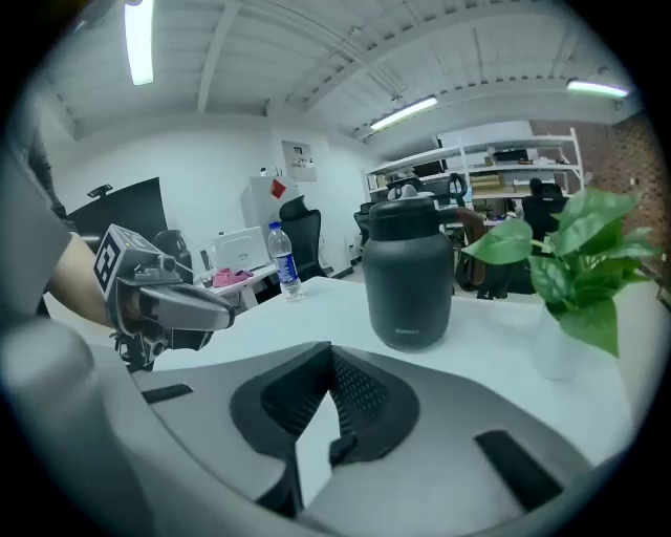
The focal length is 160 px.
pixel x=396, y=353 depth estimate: 0.22 m.
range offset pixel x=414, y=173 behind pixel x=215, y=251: 2.68 m.
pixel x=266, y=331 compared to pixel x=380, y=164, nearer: Pixel x=266, y=331.
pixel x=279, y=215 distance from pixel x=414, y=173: 3.76 m.
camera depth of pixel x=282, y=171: 1.83 m.
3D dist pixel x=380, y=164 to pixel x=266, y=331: 4.29 m.
